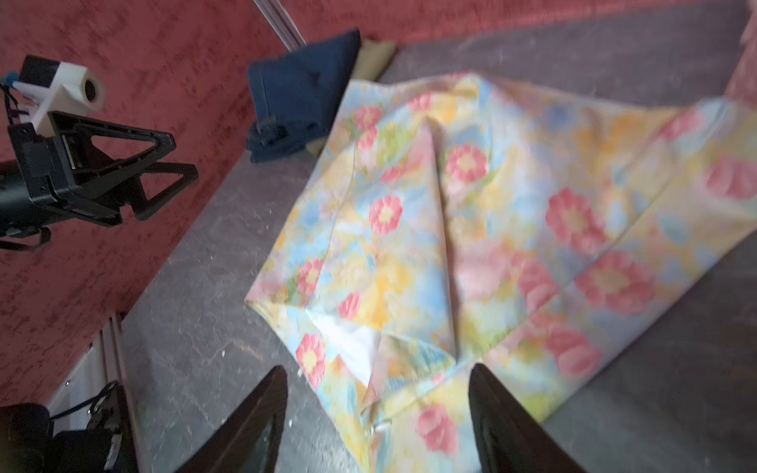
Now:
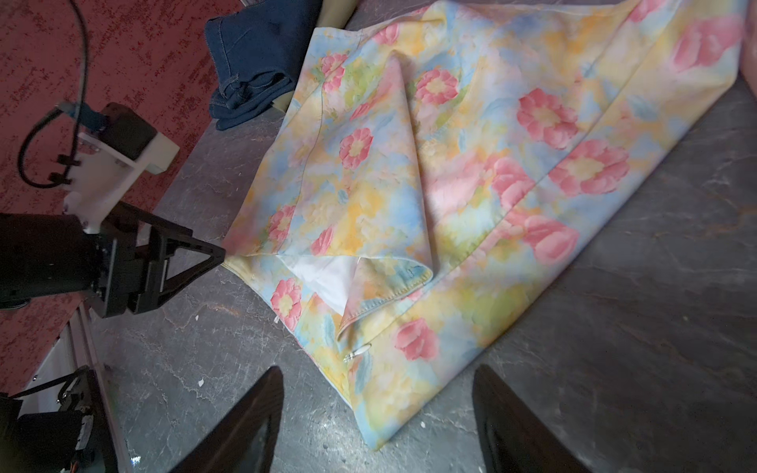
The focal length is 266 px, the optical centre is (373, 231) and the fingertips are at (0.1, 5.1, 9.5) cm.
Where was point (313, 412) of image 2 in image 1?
out of view
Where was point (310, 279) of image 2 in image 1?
[335, 341]
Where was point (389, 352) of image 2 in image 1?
[409, 436]
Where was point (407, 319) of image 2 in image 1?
[427, 403]
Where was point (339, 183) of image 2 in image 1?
[368, 246]
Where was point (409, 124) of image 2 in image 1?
[438, 200]
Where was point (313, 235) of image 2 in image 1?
[340, 296]
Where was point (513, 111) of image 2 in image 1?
[542, 211]
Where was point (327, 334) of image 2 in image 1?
[349, 400]
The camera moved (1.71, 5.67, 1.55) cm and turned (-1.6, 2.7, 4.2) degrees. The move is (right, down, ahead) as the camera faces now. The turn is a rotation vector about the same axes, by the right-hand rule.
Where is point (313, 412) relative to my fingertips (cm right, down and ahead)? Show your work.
Same point in image 1: out of view, so can't triangulate
Depth ≈ 21.7 cm
Right of the camera ≈ -4.9 cm
Down from the camera ≈ 13.8 cm
Offset = (right, down, depth) - fingertips = (-4.9, 13.8, 21.7) - (0.1, 5.1, 9.5) = (-5.0, 8.7, 12.2) cm
If I closed now, would that point be between the fingertips? no
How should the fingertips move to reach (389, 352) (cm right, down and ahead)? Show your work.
Same point in image 1: (409, 436)
Lens distortion: small, but non-square pixels can throw off triangulation
Depth ≈ 19.6 cm
Right of the camera ≈ 1.2 cm
Down from the camera ≈ 8.3 cm
Offset = (right, down, depth) - fingertips = (1.2, 8.3, 19.6) - (0.1, 5.1, 9.5) = (1.1, 3.2, 10.1) cm
If I closed now, would that point be between the fingertips? no
